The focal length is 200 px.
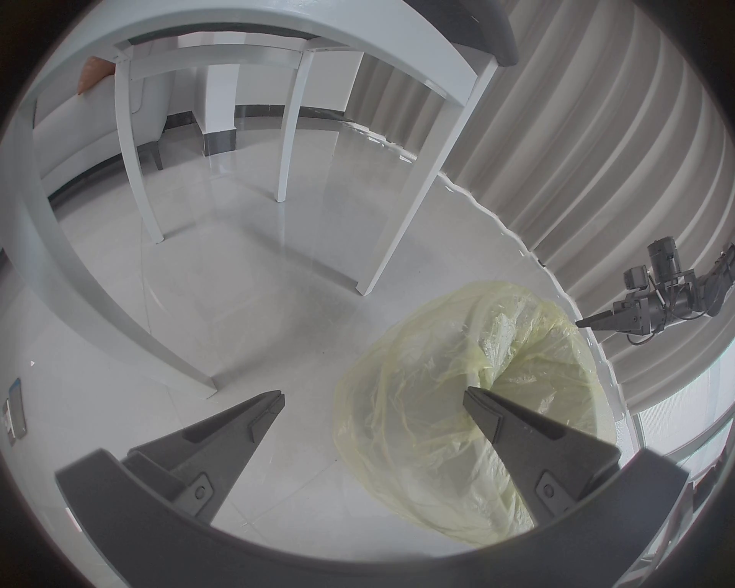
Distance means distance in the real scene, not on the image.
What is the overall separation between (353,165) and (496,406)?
1003 mm

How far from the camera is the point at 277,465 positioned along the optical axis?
0.674 feet

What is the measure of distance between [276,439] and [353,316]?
24.6 cm

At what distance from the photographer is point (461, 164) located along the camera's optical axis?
1047 mm

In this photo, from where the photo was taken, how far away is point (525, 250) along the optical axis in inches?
39.65

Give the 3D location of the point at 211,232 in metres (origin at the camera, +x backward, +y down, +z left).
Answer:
(-0.378, -0.148, 0.365)

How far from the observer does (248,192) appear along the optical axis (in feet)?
1.616

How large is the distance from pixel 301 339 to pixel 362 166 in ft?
2.911

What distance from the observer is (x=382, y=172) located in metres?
0.888

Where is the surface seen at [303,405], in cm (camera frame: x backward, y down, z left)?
(-26.7, 16.4, 9.6)

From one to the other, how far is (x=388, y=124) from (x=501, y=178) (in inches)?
38.14

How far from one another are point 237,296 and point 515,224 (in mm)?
1386

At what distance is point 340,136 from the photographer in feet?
3.622

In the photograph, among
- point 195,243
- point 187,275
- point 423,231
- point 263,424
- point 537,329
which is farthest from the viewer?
point 423,231

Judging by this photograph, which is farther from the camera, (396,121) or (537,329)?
(396,121)

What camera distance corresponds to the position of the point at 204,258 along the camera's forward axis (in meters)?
0.339

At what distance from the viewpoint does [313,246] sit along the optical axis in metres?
0.452

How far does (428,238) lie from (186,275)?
26.57 inches

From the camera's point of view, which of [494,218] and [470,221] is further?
[494,218]

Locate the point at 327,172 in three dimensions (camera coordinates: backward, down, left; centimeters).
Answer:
(-70.7, -49.3, 16.1)

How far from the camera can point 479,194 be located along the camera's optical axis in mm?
1073

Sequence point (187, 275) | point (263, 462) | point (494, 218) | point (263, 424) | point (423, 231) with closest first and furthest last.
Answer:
point (263, 424) → point (263, 462) → point (187, 275) → point (423, 231) → point (494, 218)

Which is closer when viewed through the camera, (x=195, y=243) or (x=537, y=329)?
(x=537, y=329)
